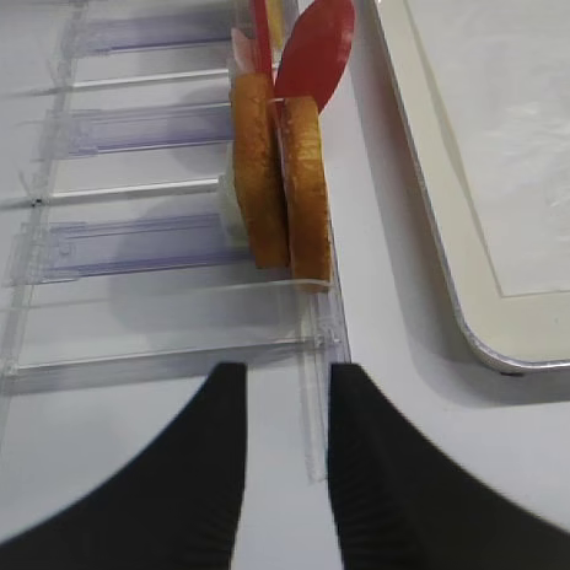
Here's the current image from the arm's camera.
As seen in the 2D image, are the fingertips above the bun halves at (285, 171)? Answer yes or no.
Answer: no
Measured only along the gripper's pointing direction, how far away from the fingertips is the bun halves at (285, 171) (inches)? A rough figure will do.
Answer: approximately 6 in
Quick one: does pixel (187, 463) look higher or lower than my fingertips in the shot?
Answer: lower
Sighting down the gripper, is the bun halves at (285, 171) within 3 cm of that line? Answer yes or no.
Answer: yes
